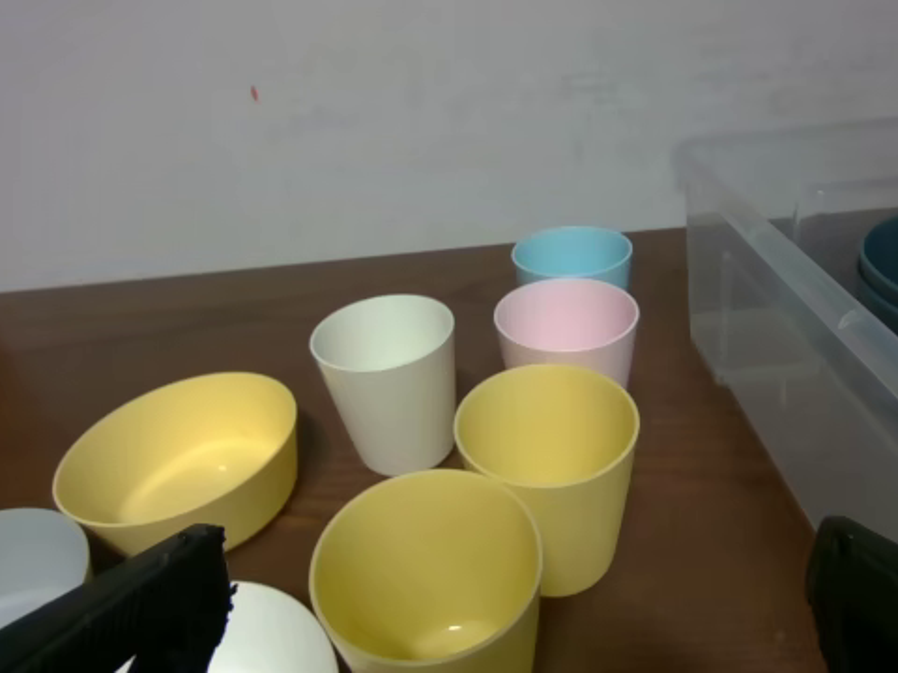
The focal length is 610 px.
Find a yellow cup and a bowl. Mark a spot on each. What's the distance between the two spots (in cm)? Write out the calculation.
Yellow cup: pixel (549, 417), depth ~ 29.3 cm
Bowl: pixel (184, 460), depth ~ 37.0 cm
Offset in the image plane ~ 22.1 cm
Depth offset = 37.0 - 29.3 = 7.7 cm
Distance = sqrt(offset in the image plane**2 + depth offset**2) = sqrt(22.1**2 + 7.7**2) = 23.4 cm
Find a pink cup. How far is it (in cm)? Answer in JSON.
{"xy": [565, 318], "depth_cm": 35.6}
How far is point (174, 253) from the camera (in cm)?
61.0
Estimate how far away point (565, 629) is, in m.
0.260
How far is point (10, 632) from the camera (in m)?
0.062
